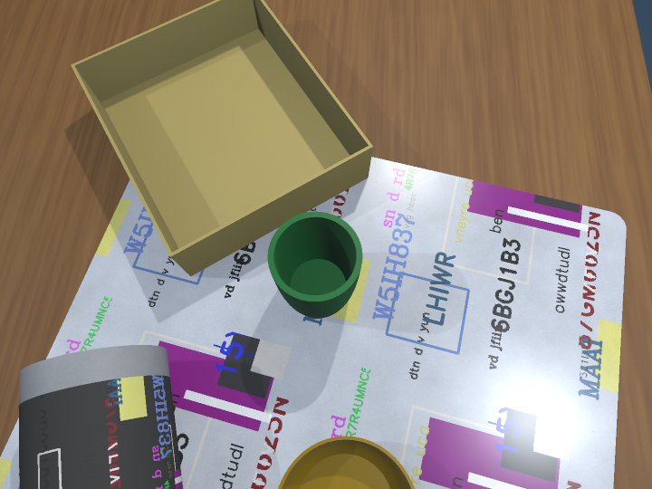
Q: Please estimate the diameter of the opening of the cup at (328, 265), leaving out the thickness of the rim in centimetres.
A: 4
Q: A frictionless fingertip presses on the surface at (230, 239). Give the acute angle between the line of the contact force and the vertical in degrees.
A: 90
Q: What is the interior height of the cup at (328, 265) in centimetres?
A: 6
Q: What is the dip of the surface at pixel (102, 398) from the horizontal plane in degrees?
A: 27
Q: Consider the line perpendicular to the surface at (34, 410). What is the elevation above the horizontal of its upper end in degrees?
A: 66
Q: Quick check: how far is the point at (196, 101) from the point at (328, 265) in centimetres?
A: 16
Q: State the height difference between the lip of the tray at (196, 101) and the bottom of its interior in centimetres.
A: 4
